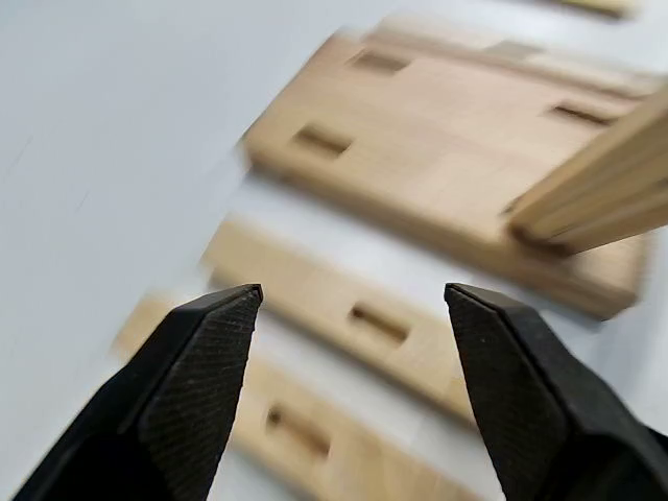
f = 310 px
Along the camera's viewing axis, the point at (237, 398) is 0.08 m out.
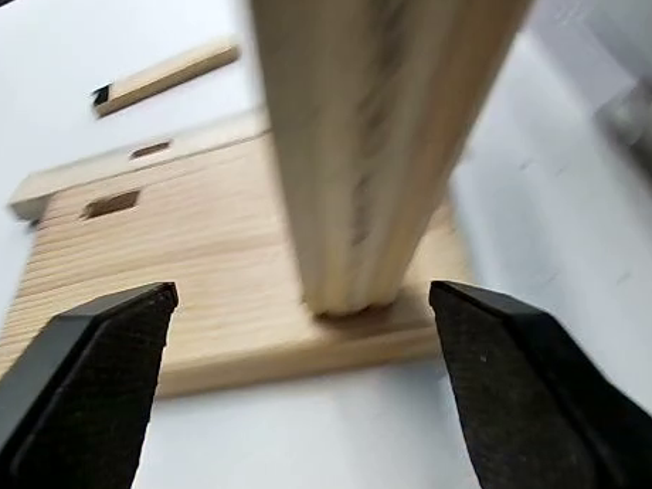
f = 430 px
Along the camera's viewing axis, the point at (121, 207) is 0.25 m out.
